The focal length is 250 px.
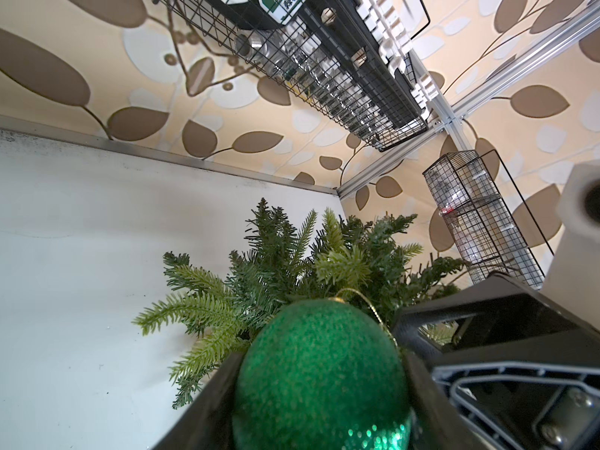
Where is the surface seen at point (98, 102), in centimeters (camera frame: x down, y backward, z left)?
(-17.2, -40.5, 30.0)

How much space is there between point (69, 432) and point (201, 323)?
22.8 cm

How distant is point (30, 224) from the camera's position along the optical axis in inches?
13.90

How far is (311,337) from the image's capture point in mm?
73

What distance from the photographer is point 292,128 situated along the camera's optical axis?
0.572 meters

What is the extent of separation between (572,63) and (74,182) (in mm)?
991

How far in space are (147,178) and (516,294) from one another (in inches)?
21.03

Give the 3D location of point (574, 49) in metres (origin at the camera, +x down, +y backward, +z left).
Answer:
(-0.370, -0.506, -0.617)

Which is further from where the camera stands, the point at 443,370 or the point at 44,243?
the point at 44,243

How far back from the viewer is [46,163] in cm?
39.1

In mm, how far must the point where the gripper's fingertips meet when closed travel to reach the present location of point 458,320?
92

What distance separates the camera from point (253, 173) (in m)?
0.659

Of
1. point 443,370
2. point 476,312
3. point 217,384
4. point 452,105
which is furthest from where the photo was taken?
point 452,105

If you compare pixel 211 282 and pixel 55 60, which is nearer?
pixel 211 282

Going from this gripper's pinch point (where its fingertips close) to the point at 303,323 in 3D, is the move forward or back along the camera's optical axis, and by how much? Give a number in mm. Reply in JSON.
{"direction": "back", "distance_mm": 18}

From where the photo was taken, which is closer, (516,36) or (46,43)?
(46,43)

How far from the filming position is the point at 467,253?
0.542 meters

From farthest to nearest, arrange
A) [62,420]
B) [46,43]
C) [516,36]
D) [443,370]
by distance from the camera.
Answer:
[516,36]
[46,43]
[62,420]
[443,370]

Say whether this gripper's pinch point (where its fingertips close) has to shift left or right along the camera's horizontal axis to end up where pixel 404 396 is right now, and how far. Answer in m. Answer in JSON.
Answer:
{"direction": "right", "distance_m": 0.022}

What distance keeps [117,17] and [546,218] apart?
850mm

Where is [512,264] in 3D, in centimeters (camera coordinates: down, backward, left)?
(8.9, -55.4, -50.9)

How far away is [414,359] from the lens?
8.4cm

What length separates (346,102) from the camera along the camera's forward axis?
0.314m

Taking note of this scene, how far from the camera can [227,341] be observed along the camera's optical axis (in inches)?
9.25

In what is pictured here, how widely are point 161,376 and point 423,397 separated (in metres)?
0.406

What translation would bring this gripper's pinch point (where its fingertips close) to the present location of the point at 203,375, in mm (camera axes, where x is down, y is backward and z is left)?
(136, -250, 135)

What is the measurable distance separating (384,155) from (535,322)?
744mm
